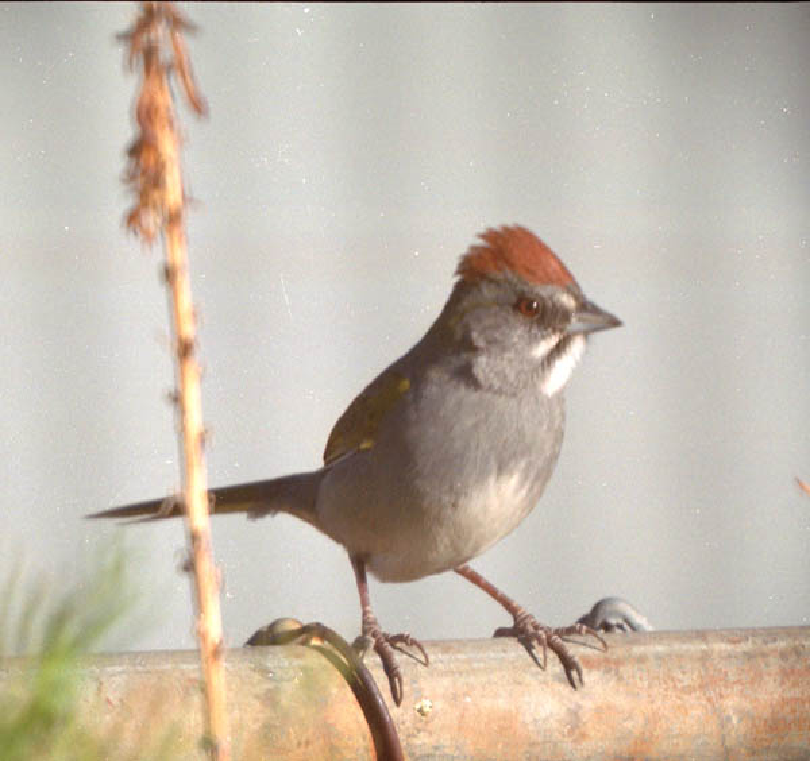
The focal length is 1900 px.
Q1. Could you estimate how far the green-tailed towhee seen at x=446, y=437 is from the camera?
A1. Roughly 47.1 cm.

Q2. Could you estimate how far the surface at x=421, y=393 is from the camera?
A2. Roughly 48.0 cm.

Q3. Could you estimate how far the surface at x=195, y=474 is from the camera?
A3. Roughly 22.6 cm.

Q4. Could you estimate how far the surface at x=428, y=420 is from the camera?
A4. Roughly 47.3 cm.

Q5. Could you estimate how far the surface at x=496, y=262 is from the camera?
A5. Roughly 46.6 cm.

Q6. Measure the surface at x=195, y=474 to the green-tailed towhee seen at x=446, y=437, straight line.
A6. Roughly 24.8 cm.

